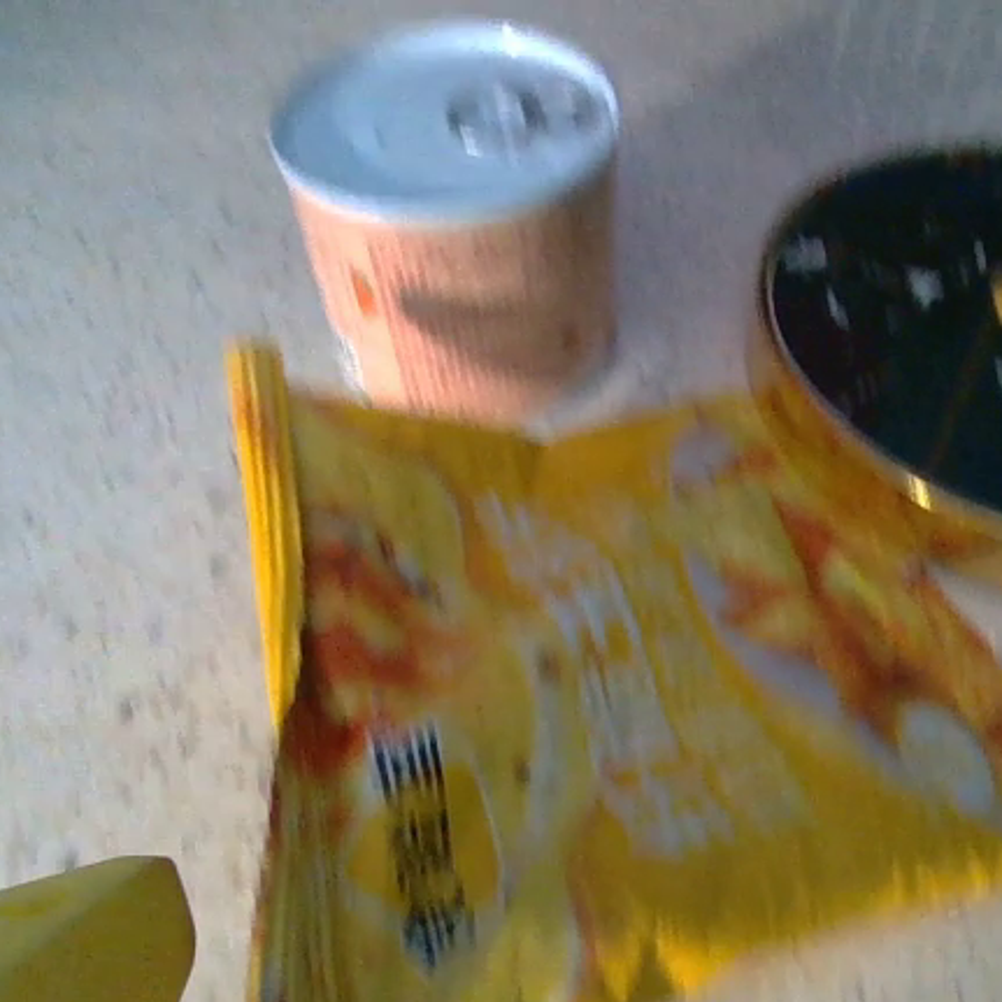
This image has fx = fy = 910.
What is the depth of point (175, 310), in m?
0.250
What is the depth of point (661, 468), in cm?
19.6
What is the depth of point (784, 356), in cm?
21.4
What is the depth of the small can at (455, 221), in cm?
19.4
